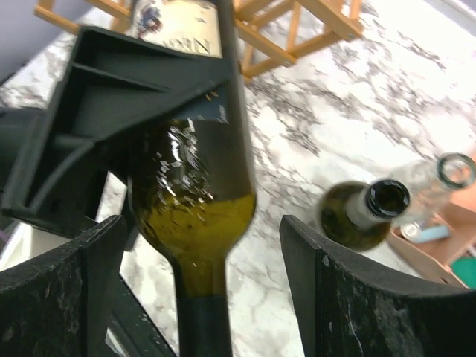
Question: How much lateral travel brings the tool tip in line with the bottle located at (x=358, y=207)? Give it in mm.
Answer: Right 119 mm.

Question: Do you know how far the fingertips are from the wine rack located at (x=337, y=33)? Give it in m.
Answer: Approx. 0.356 m.

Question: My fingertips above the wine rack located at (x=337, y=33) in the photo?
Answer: No.

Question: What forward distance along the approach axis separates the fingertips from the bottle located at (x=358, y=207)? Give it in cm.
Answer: Approx. 6.5 cm.

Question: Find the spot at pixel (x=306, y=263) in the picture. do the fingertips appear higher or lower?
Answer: Higher.

